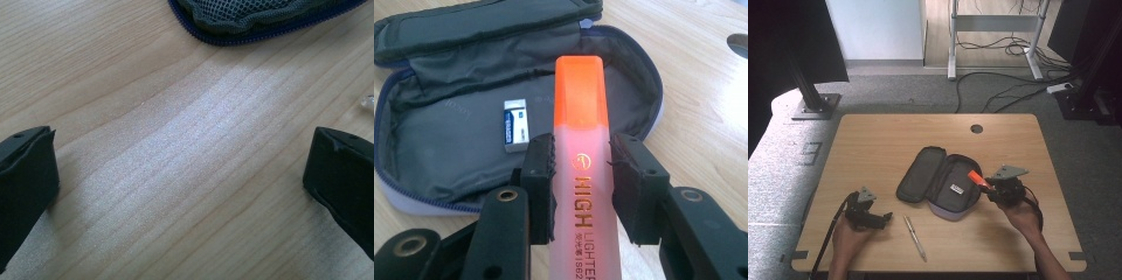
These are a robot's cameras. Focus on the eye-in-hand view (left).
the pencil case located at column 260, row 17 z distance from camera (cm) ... 11.0
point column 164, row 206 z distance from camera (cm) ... 9.3
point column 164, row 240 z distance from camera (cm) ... 8.8
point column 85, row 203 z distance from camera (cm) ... 9.0
